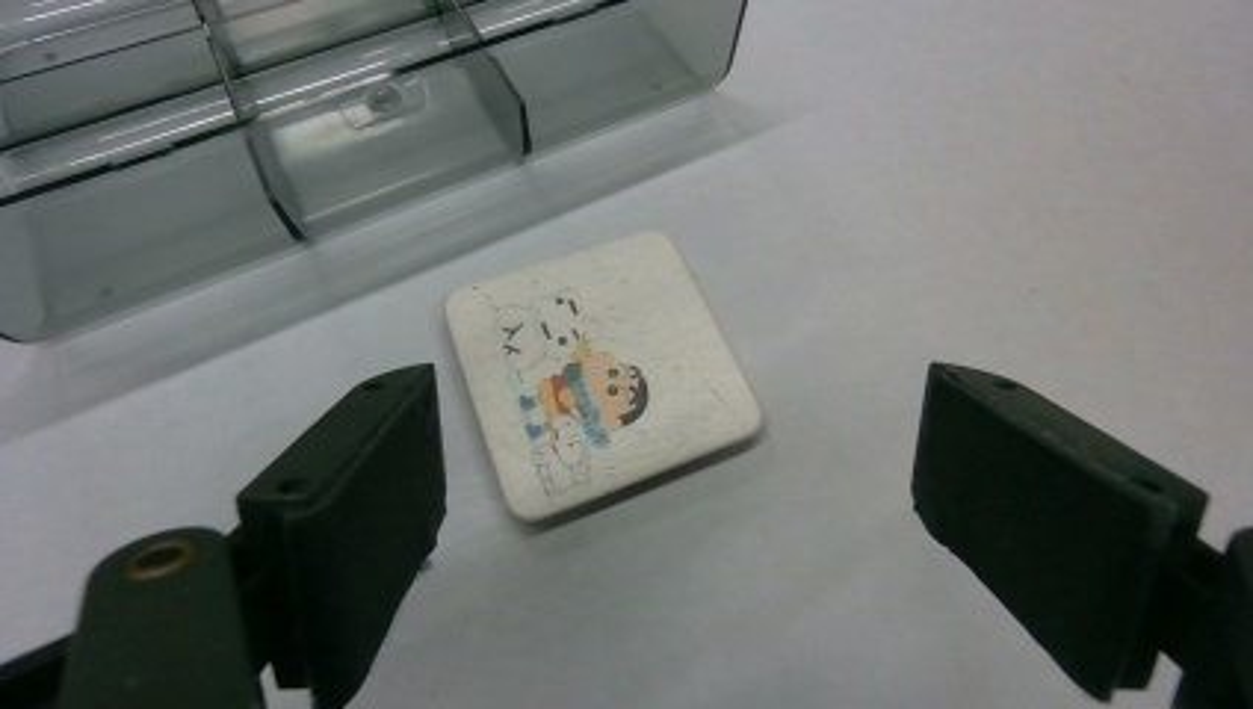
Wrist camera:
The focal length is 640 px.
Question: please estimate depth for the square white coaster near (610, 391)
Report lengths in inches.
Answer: 6

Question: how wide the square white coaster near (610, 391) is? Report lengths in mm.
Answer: 60

